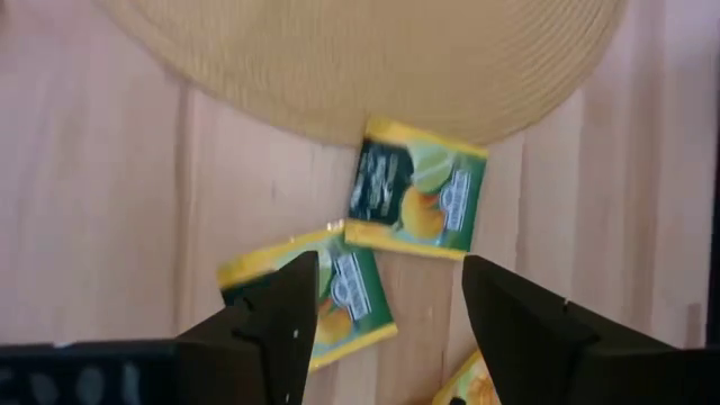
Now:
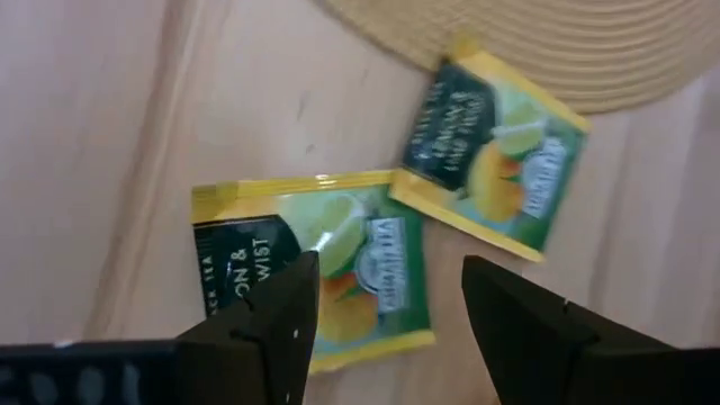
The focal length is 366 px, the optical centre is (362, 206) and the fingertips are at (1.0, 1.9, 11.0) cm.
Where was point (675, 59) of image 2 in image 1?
[555, 80]
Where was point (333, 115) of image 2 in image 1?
[295, 195]
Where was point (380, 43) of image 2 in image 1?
[318, 138]
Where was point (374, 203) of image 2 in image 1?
[335, 248]
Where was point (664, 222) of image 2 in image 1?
[569, 208]
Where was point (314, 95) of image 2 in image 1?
[279, 184]
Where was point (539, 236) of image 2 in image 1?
[466, 241]
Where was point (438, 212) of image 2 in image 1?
[383, 243]
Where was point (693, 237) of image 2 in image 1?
[597, 215]
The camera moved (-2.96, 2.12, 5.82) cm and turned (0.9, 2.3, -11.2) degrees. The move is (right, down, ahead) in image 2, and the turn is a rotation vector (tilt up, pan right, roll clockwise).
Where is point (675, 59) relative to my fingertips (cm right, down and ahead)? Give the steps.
In image 1: (555, 80)
Lens distortion: small
Corrected for the turn = (555, 80) rotated by (-0.9, -2.3, 11.2) degrees = (555, 126)
Disparity in x = 555 - 675 = -120 px
Pixels from centre = 555 - 362 = 193 px
Depth = (focal length · move right - pixels from centre · move ahead) / disparity = (366 · (-2.96) - 193 · 5.82) / (-120) = (-1083.36 - 1123.26) / (-120) = -2206.62 / (-120) = 18.4 cm
Right of the camera ≈ 16.0 cm
Down from the camera ≈ -7.5 cm
From the fingertips = (right, down, depth) - fingertips = (16.0, -7.5, 18.4) - (1.0, 1.9, 11.0) = (15.0, -9.4, 7.4) cm
Is that point where the fingertips would close? no
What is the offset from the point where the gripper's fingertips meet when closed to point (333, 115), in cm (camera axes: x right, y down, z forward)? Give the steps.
In image 1: (295, 195)
Lens distortion: small
Corrected for the turn = (295, 195) rotated by (-0.9, -2.3, 11.2) degrees = (283, 186)
Disparity in y = 186 - 115 = 71 px
Pixels from centre = 186 - 206 = -20 px
Depth = (focal length · move down - pixels from centre · move ahead) / disparity = (366 · 2.12 - (-20) · 5.82) / 71 = (775.92 - (-116.4)) / 71 = 892.32 / 71 = 12.6 cm
Right of the camera = (x - centre x) · depth / focal length = (333 - 362) · 12.6 / 366 = -1.0 cm
Down from the camera = (y - centre y) · depth / focal length = (115 - 206) · 12.6 / 366 = -3.1 cm
From the fingertips = (right, down, depth) - fingertips = (-1.0, -3.1, 12.6) - (1.0, 1.9, 11.0) = (-2.0, -5.0, 1.6) cm
Is that point where the fingertips would close? no
